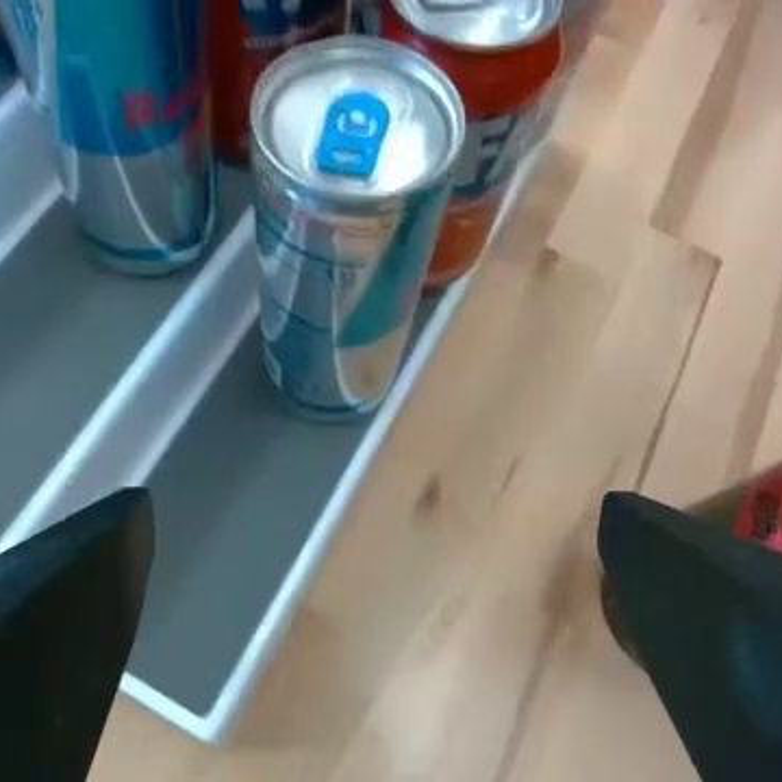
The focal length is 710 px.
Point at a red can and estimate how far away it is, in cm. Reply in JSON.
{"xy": [253, 44], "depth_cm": 22.6}
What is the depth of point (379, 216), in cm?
16.4
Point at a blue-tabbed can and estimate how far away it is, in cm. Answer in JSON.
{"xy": [122, 51], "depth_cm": 16.8}
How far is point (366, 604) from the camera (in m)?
0.290
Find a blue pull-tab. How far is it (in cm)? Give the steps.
Position in the image: (359, 116)
Endpoints: (325, 127), (380, 141)
Size in the image = sqrt((380 - 325)^2 + (141 - 127)^2) = 57 px
Actual size: about 1.3 cm
Distance from the camera = focal length * actual size / size in the image = 710 * 1.3 / 57 = 16.2 cm
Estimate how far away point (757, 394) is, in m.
0.342
